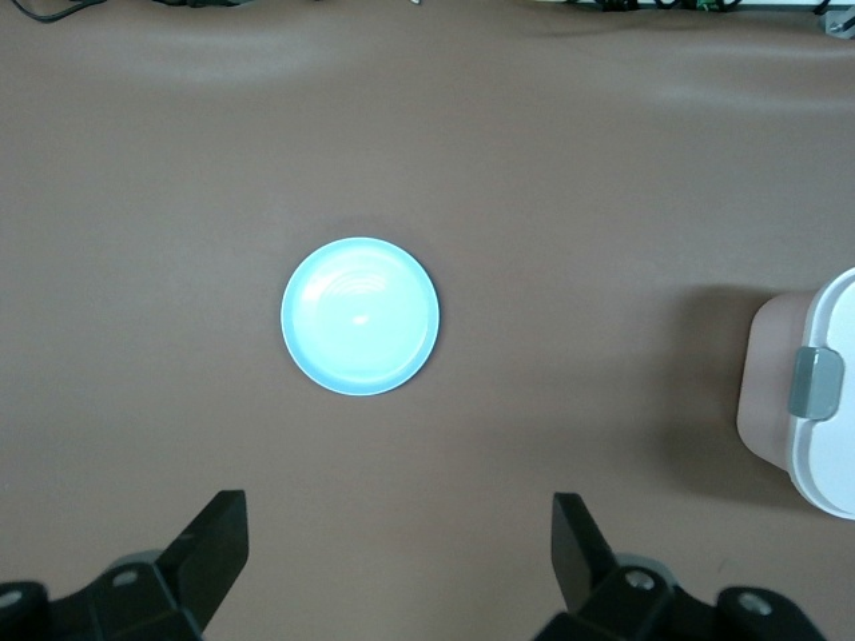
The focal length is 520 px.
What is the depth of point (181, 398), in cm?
63.4
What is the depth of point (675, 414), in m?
0.621
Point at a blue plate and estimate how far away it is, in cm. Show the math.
Pixel: (360, 315)
Endpoints: (279, 317), (440, 317)
Size in the image = 440 − 279 = 161 px
Physical size ≈ 19.0 cm
Distance = focal length × physical size ÷ size in the image = 520 × 19.0 ÷ 161 = 61.4 cm
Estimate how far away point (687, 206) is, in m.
0.616
